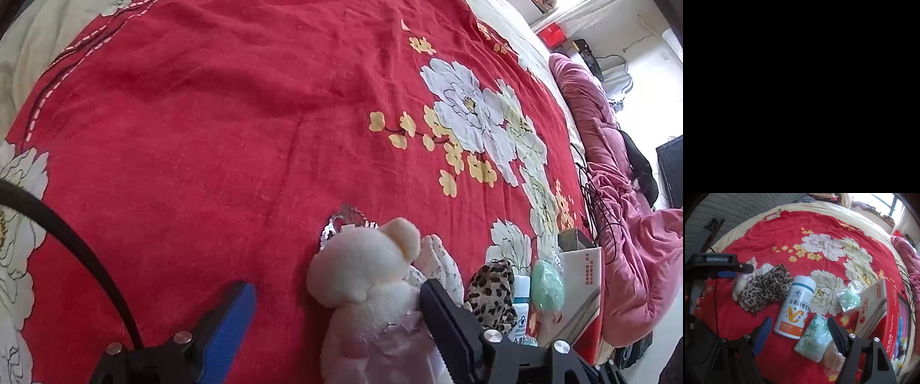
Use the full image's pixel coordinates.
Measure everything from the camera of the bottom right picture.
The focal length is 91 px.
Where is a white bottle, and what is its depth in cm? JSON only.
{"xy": [796, 308], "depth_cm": 14.2}
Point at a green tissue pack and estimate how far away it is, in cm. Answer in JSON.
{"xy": [814, 338], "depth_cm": 13.6}
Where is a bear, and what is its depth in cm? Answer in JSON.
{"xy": [741, 284], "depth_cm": 13.8}
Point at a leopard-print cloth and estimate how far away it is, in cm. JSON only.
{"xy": [769, 288], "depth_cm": 14.7}
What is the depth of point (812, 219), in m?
0.365
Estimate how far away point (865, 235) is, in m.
0.337
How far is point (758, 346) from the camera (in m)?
0.067
